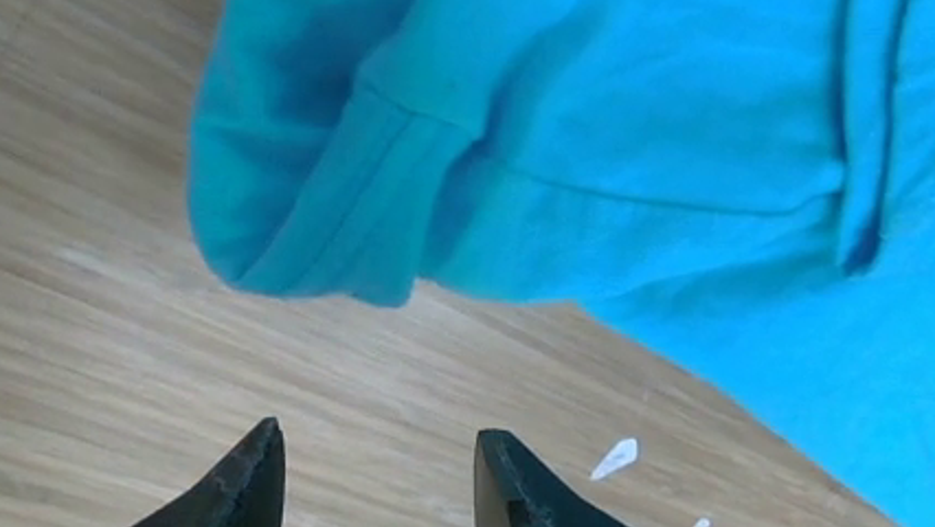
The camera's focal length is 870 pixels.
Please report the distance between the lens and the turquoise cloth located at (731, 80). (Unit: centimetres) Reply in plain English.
It's about 17.1 centimeters away.

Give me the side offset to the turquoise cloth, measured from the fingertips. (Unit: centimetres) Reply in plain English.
My estimate is 6.9 centimeters to the right.

